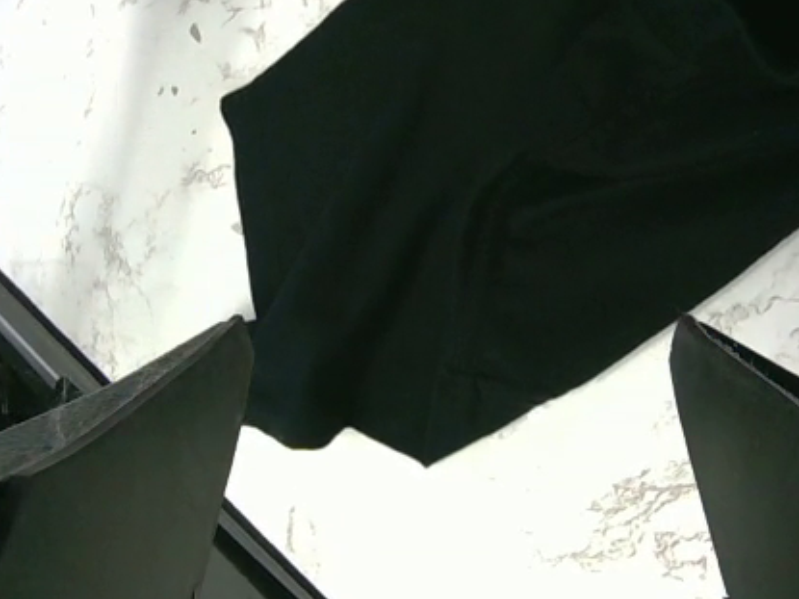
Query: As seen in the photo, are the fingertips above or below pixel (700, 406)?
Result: Above
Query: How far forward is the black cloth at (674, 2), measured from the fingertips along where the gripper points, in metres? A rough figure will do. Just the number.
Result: 0.13
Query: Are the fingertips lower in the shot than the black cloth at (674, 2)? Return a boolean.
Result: True
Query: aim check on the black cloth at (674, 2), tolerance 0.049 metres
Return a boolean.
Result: False
